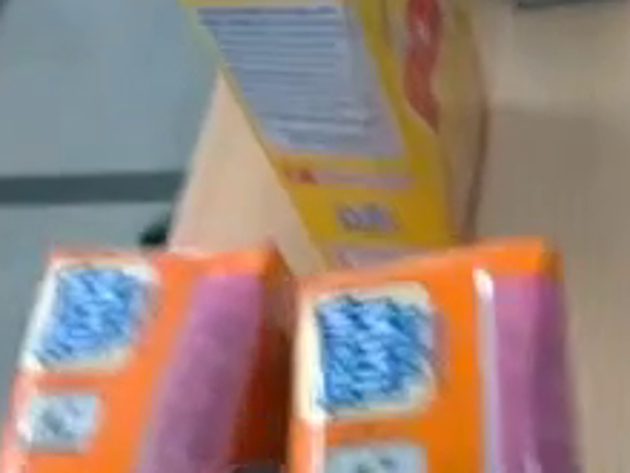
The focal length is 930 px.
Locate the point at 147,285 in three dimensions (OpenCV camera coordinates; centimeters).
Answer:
(-2.7, 0.8, 15.2)

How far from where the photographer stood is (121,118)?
1.934 meters

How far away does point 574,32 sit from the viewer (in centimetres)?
32.0

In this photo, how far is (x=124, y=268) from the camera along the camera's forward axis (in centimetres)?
15.5

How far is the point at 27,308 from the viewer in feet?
5.626

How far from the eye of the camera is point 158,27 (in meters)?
2.074

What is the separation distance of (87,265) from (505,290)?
0.070 metres

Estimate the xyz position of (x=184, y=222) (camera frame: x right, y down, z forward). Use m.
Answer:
(-0.044, -0.004, 0.326)

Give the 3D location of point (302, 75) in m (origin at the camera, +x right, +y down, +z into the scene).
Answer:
(-0.002, -0.034, 0.208)

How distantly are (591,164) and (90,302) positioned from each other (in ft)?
0.607

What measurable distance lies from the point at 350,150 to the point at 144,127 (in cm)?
171.3

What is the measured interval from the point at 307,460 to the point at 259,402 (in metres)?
0.020

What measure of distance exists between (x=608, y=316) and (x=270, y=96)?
11.4cm

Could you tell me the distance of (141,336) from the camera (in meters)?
0.146

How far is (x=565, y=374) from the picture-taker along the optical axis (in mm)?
126

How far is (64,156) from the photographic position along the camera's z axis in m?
1.925

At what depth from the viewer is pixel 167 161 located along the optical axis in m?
1.820
